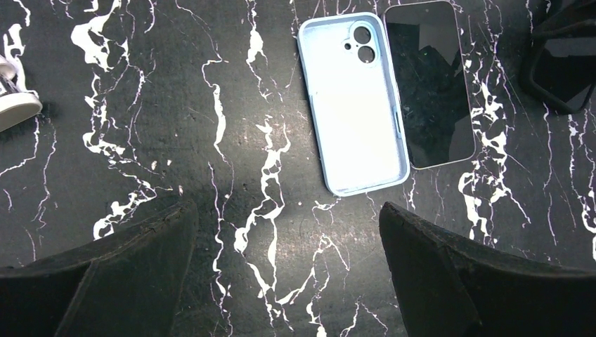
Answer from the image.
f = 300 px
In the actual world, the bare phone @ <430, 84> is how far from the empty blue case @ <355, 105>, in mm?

75 mm

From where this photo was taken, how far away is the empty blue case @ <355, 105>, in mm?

264 mm

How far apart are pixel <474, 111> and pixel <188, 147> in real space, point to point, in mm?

264 mm

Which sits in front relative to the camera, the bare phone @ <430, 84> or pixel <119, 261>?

pixel <119, 261>

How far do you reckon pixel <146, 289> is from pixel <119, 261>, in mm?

21 mm

